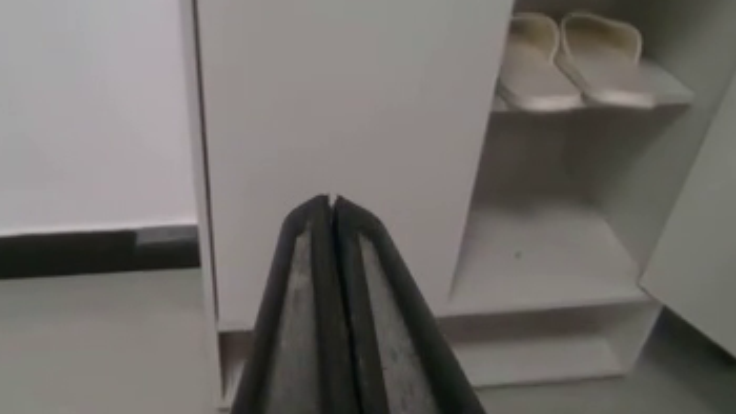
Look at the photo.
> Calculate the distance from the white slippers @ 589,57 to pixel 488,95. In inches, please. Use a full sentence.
From the white slippers @ 589,57 to pixel 488,95 it is 7.5 in.
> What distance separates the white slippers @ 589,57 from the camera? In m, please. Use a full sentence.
The z-distance from the camera to the white slippers @ 589,57 is 0.687 m.
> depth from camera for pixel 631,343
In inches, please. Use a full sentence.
Measured from the camera, pixel 631,343 is 31.0 in away.
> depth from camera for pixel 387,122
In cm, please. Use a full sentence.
In this image, the depth of pixel 387,122 is roughly 53.4 cm.
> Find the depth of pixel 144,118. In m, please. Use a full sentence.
The range from the camera to pixel 144,118 is 0.751 m.
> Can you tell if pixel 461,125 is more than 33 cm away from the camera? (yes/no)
Yes
